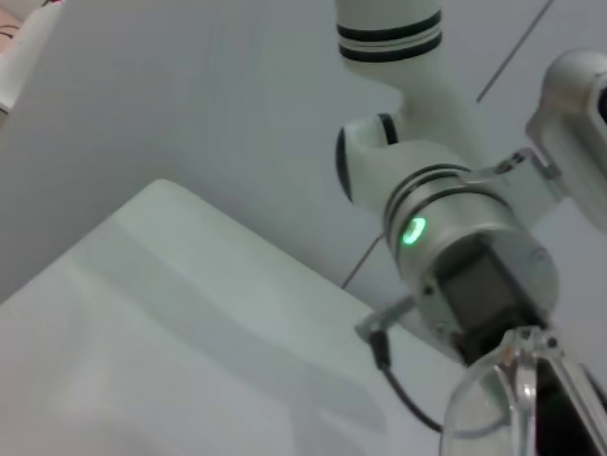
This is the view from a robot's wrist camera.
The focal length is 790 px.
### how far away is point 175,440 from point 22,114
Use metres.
Roughly 0.492 meters in a straight line.

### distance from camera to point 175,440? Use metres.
About 0.450 meters.

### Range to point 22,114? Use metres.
Somewhere near 0.820 meters.

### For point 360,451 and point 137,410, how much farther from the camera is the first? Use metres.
Point 360,451 is farther by 0.107 meters.

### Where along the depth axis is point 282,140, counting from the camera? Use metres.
It's about 0.794 meters away.

